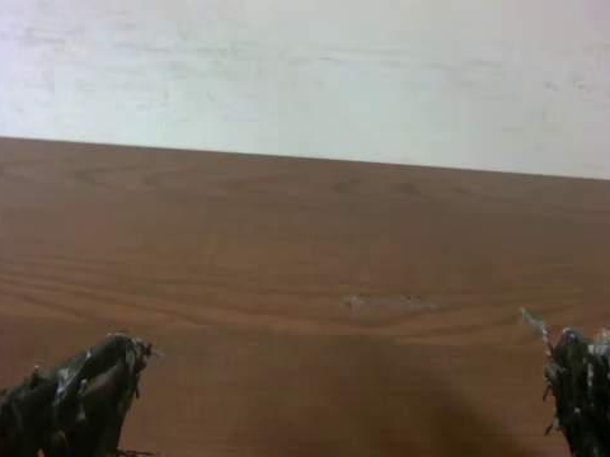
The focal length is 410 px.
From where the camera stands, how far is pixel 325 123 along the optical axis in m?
0.585

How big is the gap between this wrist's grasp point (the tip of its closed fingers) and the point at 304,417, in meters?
0.188

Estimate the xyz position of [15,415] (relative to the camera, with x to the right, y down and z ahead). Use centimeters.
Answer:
(-4.5, 2.9, 6.7)

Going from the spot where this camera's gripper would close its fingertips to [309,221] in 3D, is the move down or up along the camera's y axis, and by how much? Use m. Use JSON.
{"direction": "up", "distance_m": 0.042}

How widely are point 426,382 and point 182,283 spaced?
220 mm

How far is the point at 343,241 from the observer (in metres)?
0.430

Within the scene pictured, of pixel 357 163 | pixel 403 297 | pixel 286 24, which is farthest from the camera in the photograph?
pixel 357 163

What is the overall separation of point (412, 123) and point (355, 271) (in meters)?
0.284

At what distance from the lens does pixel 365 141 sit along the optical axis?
1.944 ft

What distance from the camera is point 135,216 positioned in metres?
0.464

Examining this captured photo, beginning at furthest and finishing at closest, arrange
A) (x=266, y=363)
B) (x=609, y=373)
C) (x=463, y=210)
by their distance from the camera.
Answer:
(x=463, y=210) → (x=266, y=363) → (x=609, y=373)

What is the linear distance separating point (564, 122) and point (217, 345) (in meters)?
0.545

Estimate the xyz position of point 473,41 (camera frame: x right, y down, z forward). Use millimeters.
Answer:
(217, -241, 511)

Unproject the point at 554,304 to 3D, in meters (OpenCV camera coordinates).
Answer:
(0.223, 0.067, 0.351)

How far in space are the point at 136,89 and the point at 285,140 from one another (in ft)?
0.707

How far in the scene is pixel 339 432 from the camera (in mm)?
253

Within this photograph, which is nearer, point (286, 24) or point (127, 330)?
point (127, 330)

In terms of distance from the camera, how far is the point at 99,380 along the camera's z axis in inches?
3.28

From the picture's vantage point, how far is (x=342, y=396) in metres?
0.275

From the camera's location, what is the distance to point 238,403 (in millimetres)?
271

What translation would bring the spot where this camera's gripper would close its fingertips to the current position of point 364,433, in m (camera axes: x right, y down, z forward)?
(0.030, 0.092, 0.157)

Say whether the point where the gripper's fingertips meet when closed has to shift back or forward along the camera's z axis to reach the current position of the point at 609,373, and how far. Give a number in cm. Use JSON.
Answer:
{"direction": "back", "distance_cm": 2.5}

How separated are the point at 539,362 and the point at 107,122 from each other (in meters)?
0.618

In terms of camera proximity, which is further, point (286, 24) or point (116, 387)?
point (286, 24)

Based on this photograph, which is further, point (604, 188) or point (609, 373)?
point (604, 188)

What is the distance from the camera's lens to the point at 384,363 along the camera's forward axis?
0.975 ft

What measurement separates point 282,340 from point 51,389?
0.820ft
